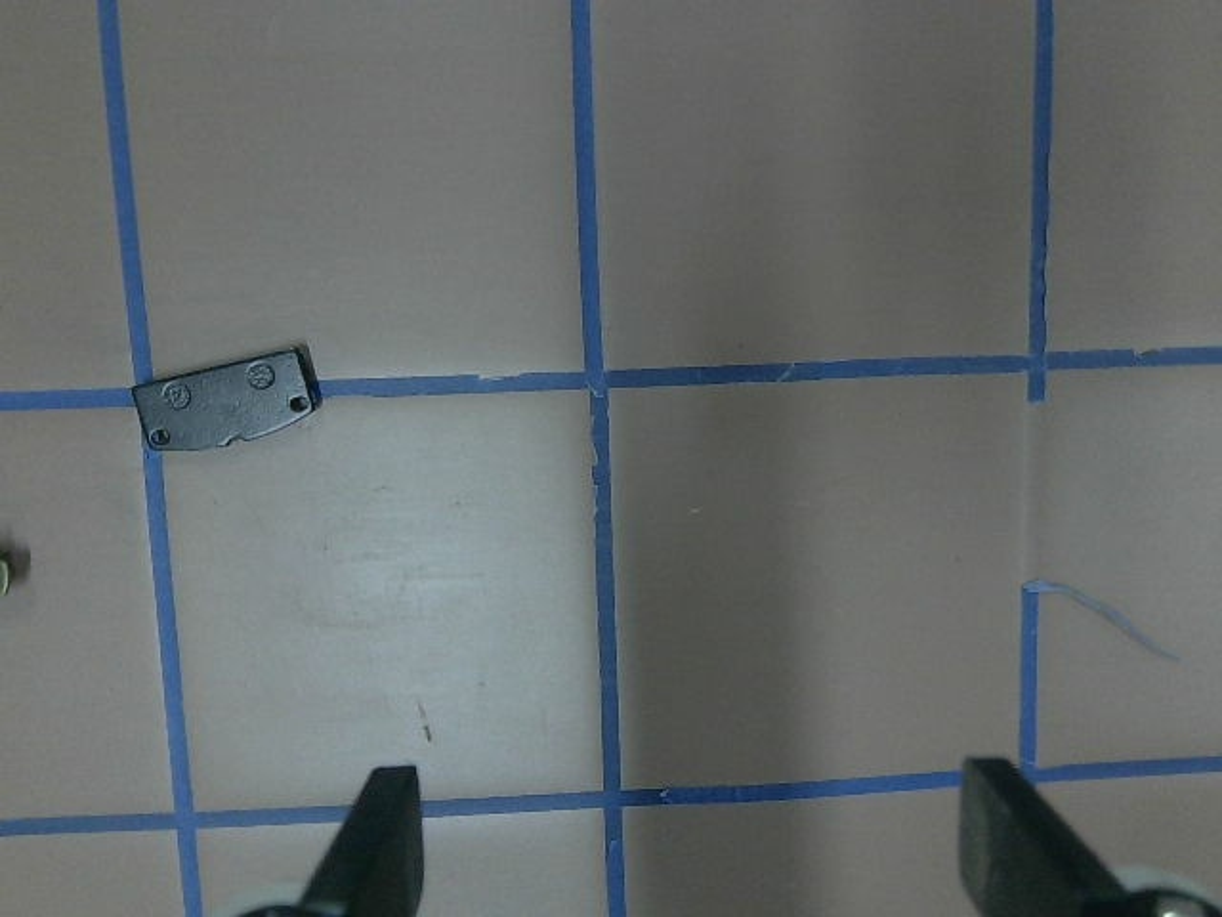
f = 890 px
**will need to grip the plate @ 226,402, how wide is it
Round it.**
~4 cm

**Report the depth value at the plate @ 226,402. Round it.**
~46 cm

